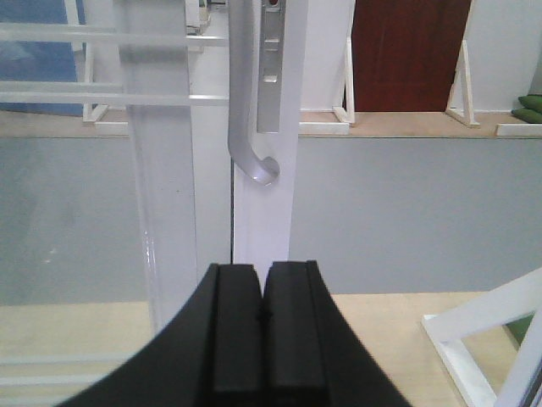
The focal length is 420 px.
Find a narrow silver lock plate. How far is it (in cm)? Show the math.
Pixel: (272, 33)
Edge pixels: (259, 65), (281, 66)
Size in the image = √((281 - 259)² + (66 - 65)²) = 22 px
True size ≈ 2.4 cm
Distance = focal length × true size / size in the image = 420 × 2.4 / 22 = 45.8 cm
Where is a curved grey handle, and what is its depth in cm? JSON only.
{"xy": [264, 170], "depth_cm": 48.8}
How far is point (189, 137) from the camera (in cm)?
50.2
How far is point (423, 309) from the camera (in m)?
1.31
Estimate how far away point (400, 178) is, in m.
2.25
